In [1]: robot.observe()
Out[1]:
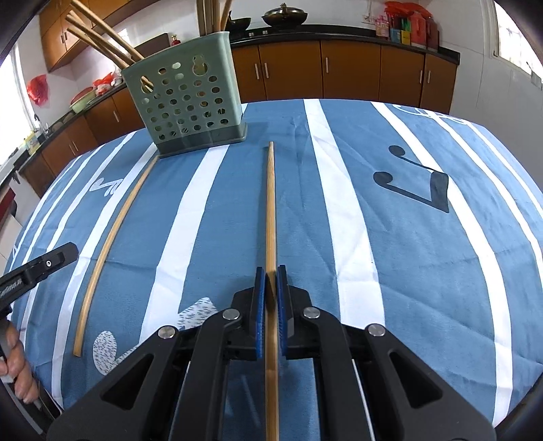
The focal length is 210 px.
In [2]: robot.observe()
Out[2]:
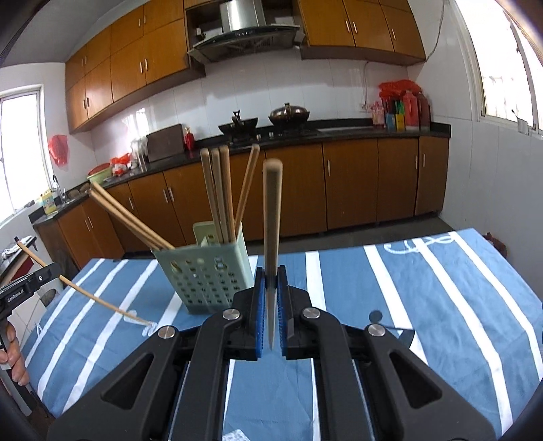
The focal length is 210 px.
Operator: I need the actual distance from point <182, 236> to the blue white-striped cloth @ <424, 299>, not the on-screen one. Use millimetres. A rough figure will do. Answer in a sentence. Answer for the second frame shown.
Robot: It's about 1673 mm.
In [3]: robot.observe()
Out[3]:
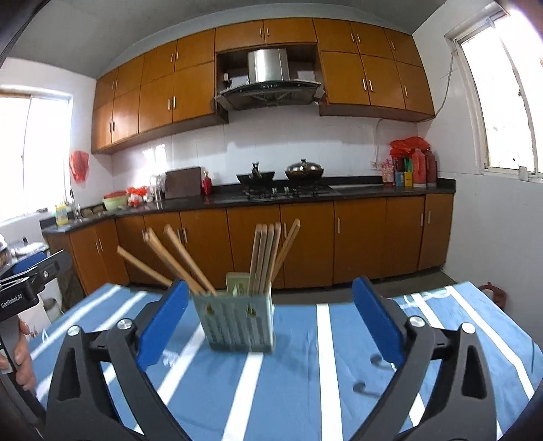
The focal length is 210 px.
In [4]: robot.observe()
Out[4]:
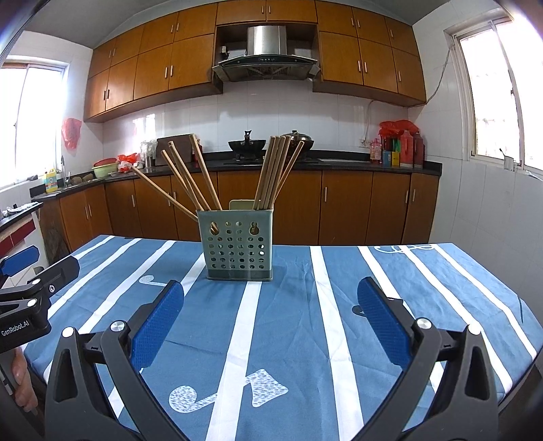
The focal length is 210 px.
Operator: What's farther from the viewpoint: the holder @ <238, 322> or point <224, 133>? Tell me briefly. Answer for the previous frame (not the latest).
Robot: Probably point <224, 133>.
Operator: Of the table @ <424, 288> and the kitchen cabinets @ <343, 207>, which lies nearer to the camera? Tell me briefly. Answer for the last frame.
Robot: The table, by the look of it.
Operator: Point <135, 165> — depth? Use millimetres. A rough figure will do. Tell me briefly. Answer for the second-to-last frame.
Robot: Maybe 2036 mm.
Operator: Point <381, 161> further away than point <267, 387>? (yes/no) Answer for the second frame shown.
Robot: yes
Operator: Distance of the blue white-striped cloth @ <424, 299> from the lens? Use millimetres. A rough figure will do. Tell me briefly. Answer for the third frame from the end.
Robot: 267 mm.
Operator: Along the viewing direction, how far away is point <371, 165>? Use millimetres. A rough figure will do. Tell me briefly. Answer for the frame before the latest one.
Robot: About 1860 mm.
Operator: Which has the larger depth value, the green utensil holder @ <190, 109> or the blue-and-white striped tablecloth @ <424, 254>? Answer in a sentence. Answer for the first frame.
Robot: The green utensil holder is further away.
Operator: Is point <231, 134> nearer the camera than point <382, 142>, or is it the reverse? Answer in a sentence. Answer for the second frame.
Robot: Point <382, 142> is in front.
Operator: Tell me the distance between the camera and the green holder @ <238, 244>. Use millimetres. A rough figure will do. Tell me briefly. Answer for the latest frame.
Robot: About 367 mm from the camera.
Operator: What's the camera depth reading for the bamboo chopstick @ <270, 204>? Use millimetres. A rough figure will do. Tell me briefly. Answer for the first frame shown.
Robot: Estimated at 169 mm.
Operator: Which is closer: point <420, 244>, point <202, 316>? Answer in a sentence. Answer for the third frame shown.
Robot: Pretty sure it's point <202, 316>.
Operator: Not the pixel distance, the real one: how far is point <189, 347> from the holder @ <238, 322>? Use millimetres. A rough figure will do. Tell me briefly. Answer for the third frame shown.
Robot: 142 mm
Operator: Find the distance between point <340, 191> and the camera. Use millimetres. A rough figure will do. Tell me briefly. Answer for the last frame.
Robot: 1500 mm or so.
